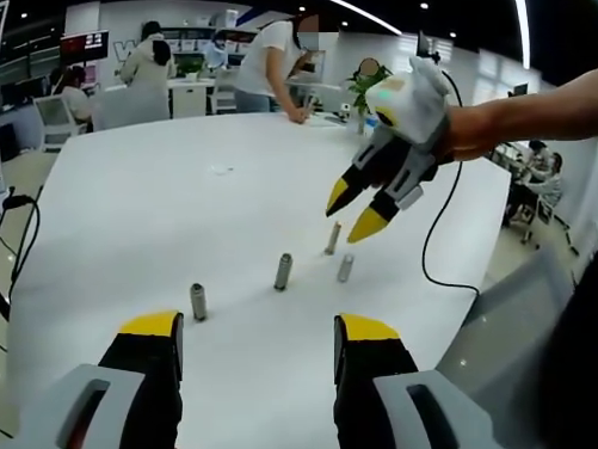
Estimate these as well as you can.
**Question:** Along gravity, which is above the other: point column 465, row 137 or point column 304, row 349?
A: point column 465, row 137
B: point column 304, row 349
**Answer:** A

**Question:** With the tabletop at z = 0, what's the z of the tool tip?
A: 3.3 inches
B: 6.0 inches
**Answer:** B

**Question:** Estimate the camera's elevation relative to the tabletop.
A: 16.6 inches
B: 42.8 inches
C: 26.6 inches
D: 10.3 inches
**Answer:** D

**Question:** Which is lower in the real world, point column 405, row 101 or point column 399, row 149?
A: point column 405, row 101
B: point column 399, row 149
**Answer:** B

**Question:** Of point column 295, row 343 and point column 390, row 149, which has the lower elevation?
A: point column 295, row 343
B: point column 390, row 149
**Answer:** A

